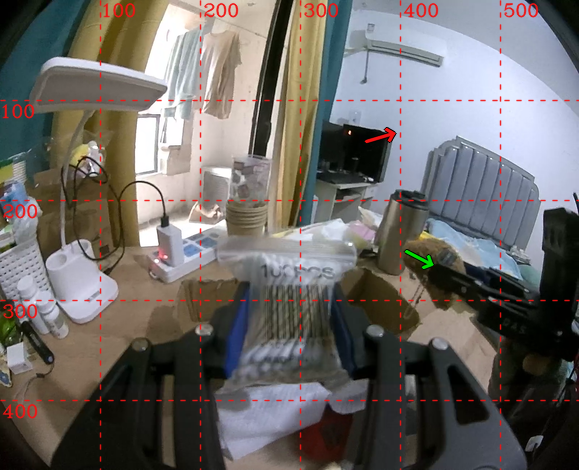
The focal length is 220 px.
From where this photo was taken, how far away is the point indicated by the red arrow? 180.2 centimeters
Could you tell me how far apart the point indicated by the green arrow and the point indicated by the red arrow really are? 210.6 centimeters
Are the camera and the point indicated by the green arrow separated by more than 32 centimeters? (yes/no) No
